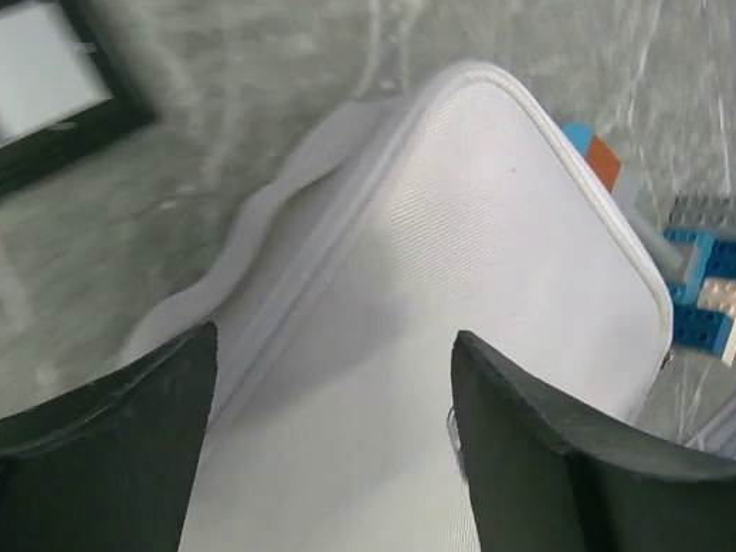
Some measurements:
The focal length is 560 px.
Of the pair point (x=562, y=518) and point (x=318, y=356), the one farther out is point (x=318, y=356).
Of the pair point (x=475, y=420) and point (x=6, y=535), the one farther out is point (x=475, y=420).
Of the pair point (x=521, y=54) and point (x=658, y=251), the one farther out is point (x=658, y=251).
The distance from the camera to point (x=525, y=497) comes out to 87mm.
